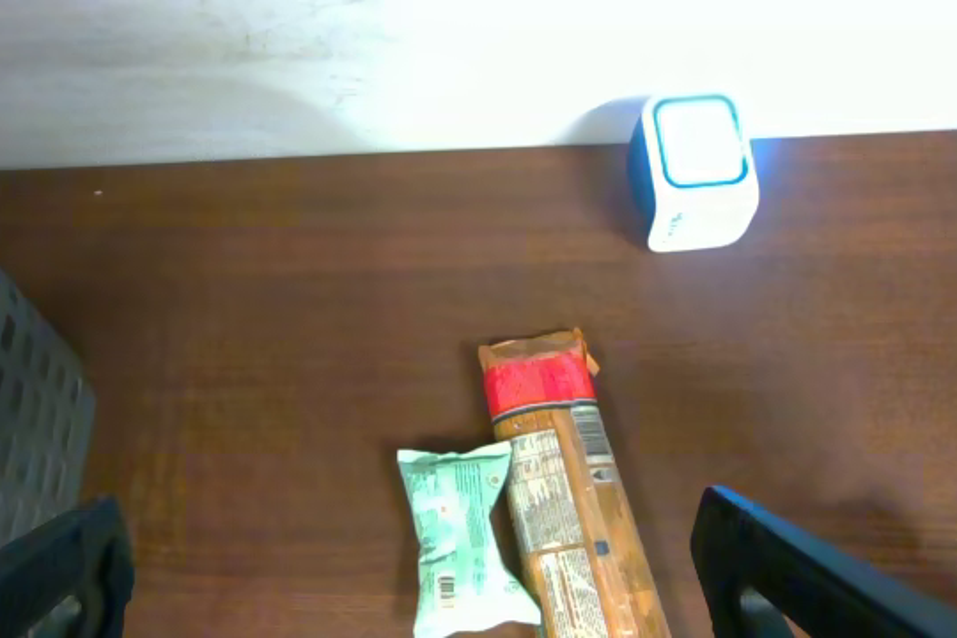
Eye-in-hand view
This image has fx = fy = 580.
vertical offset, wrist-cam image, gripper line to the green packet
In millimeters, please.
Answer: The green packet is 262mm down.
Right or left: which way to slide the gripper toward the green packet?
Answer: Right, that's it.
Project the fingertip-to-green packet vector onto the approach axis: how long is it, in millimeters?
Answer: It's 192mm.
